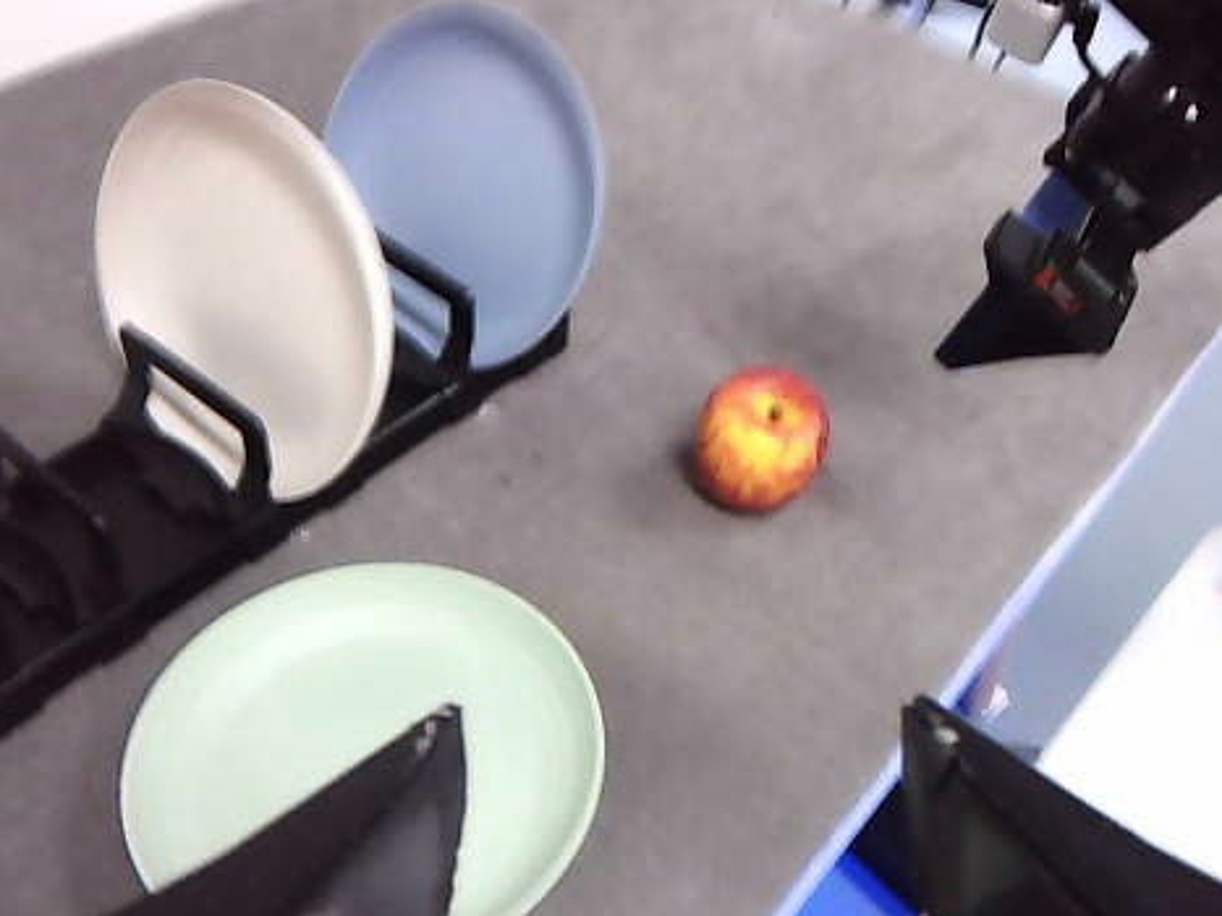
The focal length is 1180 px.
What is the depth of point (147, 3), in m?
0.94
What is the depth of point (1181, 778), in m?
0.58
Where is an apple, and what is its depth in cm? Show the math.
Location: (762, 427)
Edge pixels: (761, 367), (761, 511)
Size in the image = 511 − 367 = 144 px
Actual size ≈ 7.8 cm
Depth = focal length × actual size ÷ size in the image = 1180 × 7.8 ÷ 144 = 63.9 cm
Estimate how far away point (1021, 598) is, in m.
0.65
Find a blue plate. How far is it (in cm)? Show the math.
Location: (461, 132)
Edge pixels: (390, 30), (577, 292)
Size in the image = √((577 − 390)² + (292 − 30)²) = 322 px
Actual size ≈ 18.7 cm
Depth = focal length × actual size ÷ size in the image = 1180 × 18.7 ÷ 322 = 68.5 cm
